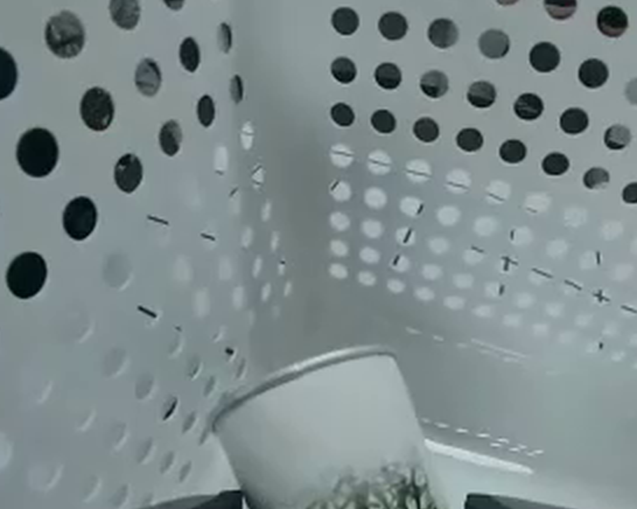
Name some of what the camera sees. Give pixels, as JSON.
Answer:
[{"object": "cup", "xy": [344, 496]}]

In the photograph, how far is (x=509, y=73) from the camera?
0.334 feet

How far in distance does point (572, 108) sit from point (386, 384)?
4.17 inches

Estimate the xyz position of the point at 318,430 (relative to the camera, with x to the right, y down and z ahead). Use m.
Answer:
(0.000, 0.044, 0.082)

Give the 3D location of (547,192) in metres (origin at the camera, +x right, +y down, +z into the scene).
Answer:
(0.082, -0.026, 0.116)

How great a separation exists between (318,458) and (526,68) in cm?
12.7

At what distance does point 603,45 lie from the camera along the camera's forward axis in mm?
84

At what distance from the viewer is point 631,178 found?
0.100 m

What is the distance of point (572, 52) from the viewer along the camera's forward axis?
89 millimetres

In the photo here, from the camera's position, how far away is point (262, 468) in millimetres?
83

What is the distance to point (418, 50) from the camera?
4.34 inches

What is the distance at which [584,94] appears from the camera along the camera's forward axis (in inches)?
3.71

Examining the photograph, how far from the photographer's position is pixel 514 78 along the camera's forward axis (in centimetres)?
10.2
